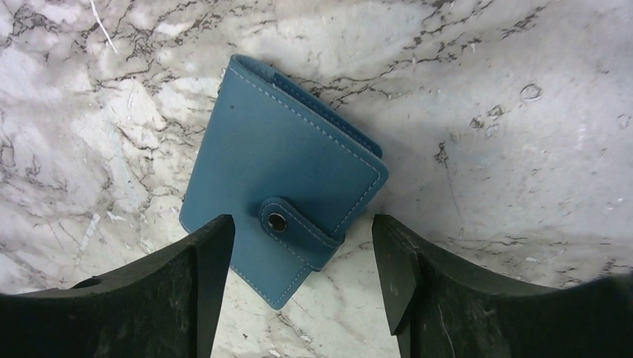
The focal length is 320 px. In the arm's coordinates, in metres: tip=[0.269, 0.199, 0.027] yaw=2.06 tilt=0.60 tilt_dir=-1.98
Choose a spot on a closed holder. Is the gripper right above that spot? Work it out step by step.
Closed holder: pixel (276, 164)
Going straight down, the gripper lands at: (304, 221)
Offset right in the image ≈ -0.009 m
Offset up in the image ≈ 0.028 m
Image right, in the arm's axes = (cos(yaw), sin(yaw)) = (cos(2.06), sin(2.06)) = (-0.470, 0.883)
Image up, in the arm's axes = (-sin(yaw), cos(yaw)) = (-0.883, -0.470)
Move = offset right * image right + offset up * image up = -0.009 * (-0.470, 0.883) + 0.028 * (-0.883, -0.470) = (-0.020, -0.021) m
New position = tip + move = (0.269, 0.199) + (-0.020, -0.021) = (0.249, 0.178) m
Length of the move = sqrt((-0.020)^2 + (-0.021)^2) = 0.029 m
Lined up (within 0.02 m)? 0.029 >= 0.02, so no
